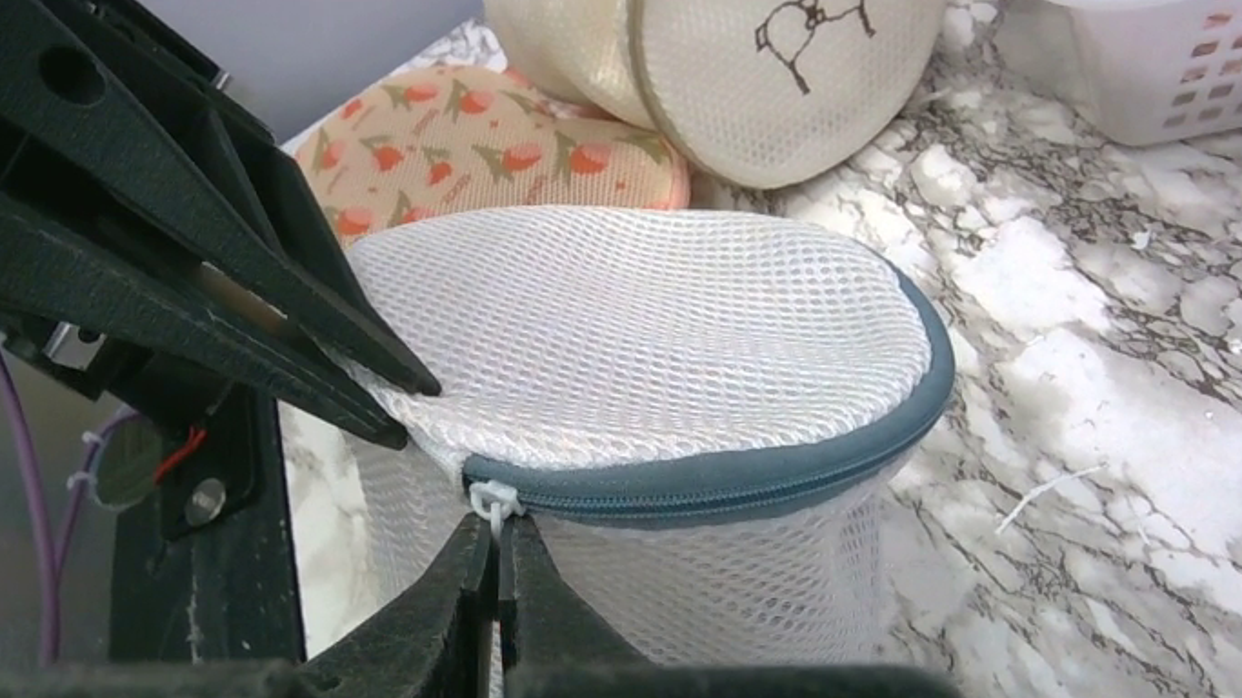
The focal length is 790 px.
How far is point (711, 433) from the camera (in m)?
0.140
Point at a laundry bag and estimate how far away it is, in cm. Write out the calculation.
Location: (690, 364)
Endpoints: (407, 427), (914, 445)
Size in pixels = √((914 − 407)² + (445 − 427)²) = 507 px
Physical size ≈ 9.3 cm
Distance = focal length × physical size / size in pixels = 790 × 9.3 / 507 = 14.5 cm
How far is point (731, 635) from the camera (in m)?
0.161
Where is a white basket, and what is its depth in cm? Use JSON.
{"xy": [1188, 49], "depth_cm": 25.9}
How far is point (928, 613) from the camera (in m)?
0.270
